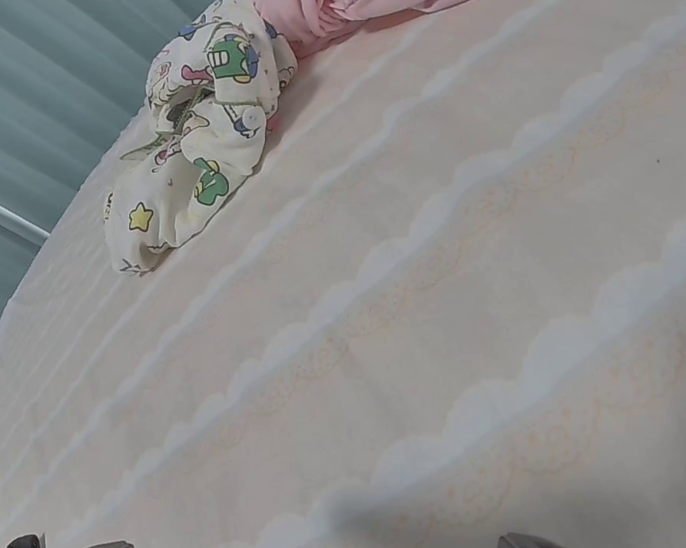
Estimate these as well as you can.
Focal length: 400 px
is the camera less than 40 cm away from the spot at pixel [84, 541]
yes
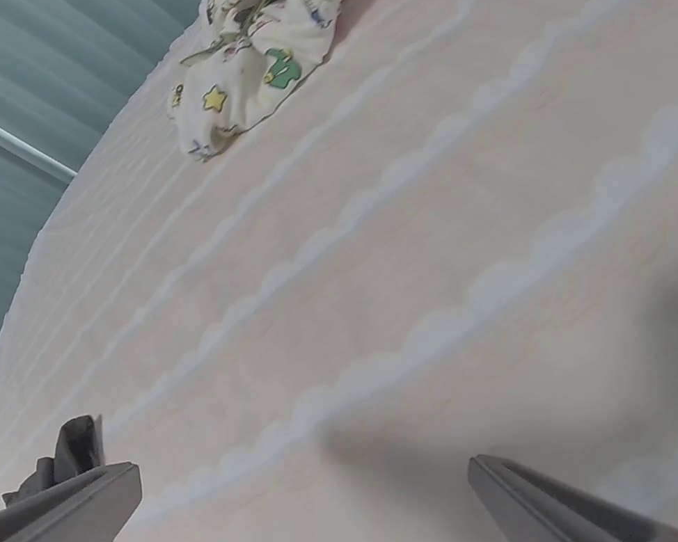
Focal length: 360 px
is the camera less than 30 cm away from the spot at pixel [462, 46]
yes
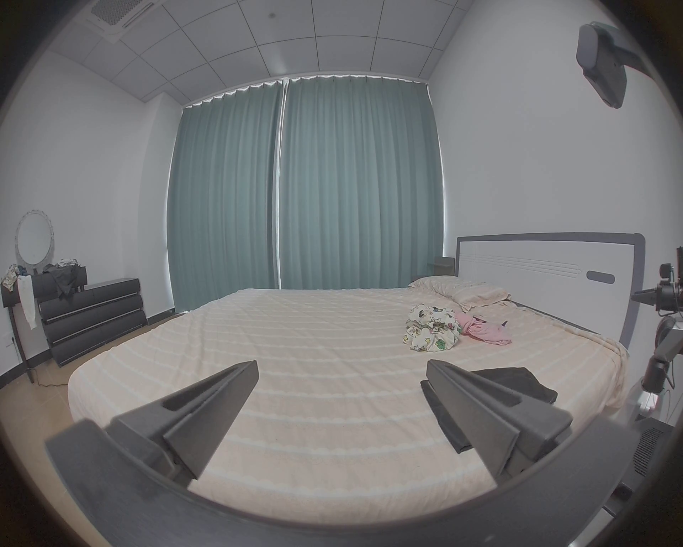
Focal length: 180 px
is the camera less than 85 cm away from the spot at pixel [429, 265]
no
